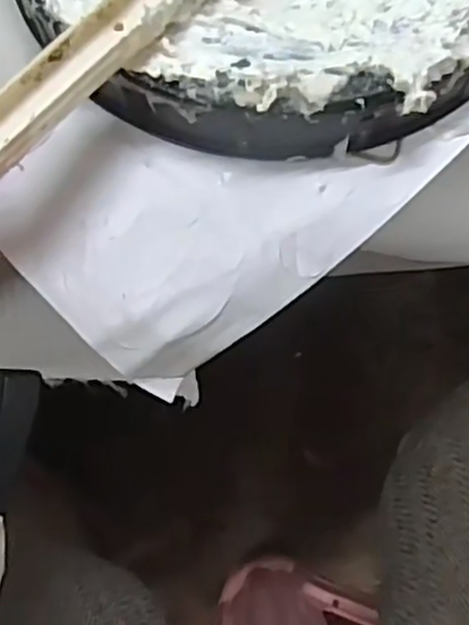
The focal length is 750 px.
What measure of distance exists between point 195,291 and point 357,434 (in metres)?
0.726

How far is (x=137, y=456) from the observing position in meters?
0.930

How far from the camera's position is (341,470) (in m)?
1.019

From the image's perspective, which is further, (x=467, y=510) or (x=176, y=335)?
(x=467, y=510)

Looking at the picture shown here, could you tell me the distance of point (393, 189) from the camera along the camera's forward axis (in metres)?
0.346

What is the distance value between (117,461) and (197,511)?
0.120 meters

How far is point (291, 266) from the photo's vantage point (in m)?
0.348

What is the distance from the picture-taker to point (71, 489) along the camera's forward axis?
0.902 meters

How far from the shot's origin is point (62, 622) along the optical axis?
48.2 centimetres

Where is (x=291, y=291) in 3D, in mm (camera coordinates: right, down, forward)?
(27, -11, 353)

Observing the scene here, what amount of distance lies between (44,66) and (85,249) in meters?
0.085

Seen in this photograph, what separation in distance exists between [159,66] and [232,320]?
122 mm

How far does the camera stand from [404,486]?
1.740 ft

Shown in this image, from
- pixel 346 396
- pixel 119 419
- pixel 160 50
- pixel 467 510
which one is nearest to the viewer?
pixel 160 50

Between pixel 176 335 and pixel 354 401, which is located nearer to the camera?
pixel 176 335

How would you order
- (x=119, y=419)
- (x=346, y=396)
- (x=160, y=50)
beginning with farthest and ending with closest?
(x=346, y=396)
(x=119, y=419)
(x=160, y=50)

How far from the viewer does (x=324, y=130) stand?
0.319 meters

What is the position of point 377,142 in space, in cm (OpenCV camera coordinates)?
(6.7, -8.0, 33.9)

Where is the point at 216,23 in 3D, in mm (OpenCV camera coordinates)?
(-8, -127, 317)

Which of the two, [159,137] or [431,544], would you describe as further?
[431,544]

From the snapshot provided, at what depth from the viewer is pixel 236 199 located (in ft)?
1.123

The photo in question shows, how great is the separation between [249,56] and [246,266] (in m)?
0.094

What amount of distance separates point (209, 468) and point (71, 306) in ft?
2.104
